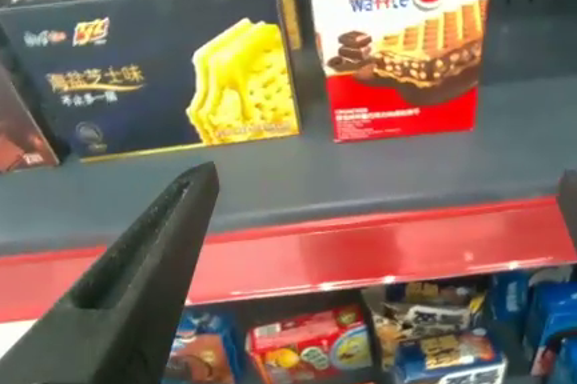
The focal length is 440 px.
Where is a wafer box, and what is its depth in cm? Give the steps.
Pixel: (402, 43)
Opposite edges: (318, 51), (481, 51)
Span in the image = 481 − 318 = 163 px
True span ≈ 9.6 cm
Depth = focal length × true span / span in the image = 440 × 9.6 / 163 = 25.9 cm
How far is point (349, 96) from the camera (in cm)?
27.4
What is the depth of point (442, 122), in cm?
28.6
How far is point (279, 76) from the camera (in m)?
0.281
